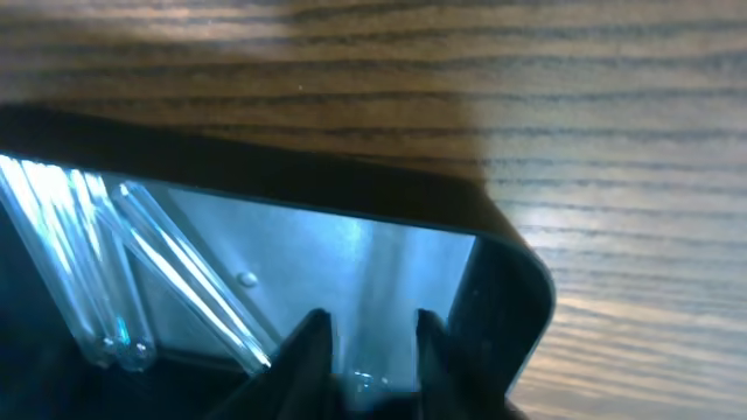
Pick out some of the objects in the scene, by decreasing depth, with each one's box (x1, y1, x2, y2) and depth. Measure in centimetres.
clear glass tube: [102, 182, 270, 373]; 13.9 cm
clear glass tube: [0, 155, 113, 368]; 13.7 cm
black tray: [0, 106, 554, 419]; 10.6 cm

